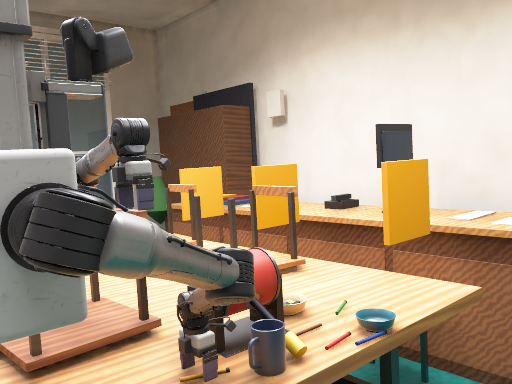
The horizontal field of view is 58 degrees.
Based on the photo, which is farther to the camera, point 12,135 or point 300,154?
point 300,154

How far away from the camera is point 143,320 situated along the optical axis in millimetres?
1500

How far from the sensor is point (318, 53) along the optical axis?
438.6 centimetres

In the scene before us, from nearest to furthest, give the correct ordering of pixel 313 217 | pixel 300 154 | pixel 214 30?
1. pixel 313 217
2. pixel 300 154
3. pixel 214 30

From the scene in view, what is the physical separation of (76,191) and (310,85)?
4100 mm

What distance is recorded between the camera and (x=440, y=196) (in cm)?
360.0

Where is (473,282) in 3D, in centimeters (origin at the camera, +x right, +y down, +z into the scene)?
(121.3, 50.5, 258.5)

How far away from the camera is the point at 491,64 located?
3232 millimetres

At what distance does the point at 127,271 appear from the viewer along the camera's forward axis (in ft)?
2.114

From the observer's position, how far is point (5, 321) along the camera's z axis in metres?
0.650

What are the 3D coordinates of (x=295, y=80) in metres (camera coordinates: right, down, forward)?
(0.395, -1.116, 4.639)

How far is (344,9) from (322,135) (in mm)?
1137

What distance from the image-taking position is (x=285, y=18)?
466.6 centimetres

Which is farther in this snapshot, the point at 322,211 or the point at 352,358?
the point at 322,211

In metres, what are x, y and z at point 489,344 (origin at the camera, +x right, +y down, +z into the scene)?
(1.285, 0.839, 2.549)

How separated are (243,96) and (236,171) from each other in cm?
84.8

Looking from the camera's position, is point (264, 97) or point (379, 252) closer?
point (379, 252)

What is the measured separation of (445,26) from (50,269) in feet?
11.741

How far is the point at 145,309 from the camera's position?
150.4cm

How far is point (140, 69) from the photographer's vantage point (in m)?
6.429

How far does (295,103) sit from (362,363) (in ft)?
11.902

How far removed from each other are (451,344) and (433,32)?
226.6 centimetres

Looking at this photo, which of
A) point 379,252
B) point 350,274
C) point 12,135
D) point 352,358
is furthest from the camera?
point 379,252
